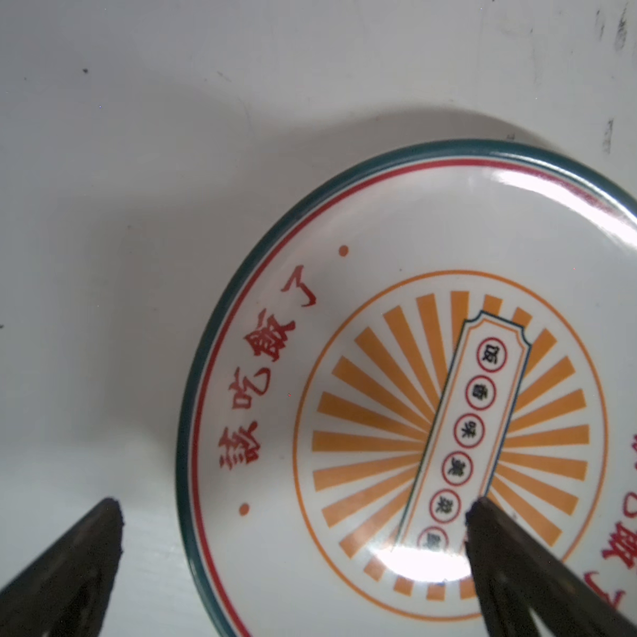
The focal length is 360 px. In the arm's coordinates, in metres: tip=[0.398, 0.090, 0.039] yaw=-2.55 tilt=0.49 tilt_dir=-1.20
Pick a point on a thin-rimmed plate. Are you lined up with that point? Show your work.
Thin-rimmed plate: pixel (463, 337)
Going straight down, the gripper lands at: (281, 479)
Error right in the image ≈ 0.064 m
Error up in the image ≈ 0.042 m
Image right, in the arm's axes = (cos(yaw), sin(yaw)) = (cos(-2.55), sin(-2.55)) = (-0.830, -0.558)
Image up, in the arm's axes = (-sin(yaw), cos(yaw)) = (0.558, -0.830)
Move = error right * image right + error up * image up = 0.064 * (-0.830, -0.558) + 0.042 * (0.558, -0.830) = (-0.030, -0.071) m
Goal = tip + move = (0.398, 0.090) + (-0.030, -0.071) = (0.368, 0.019) m
Length of the move = sqrt((-0.030)^2 + (-0.071)^2) = 0.077 m
Lined up (within 0.02 m)? 0.077 >= 0.02, so no
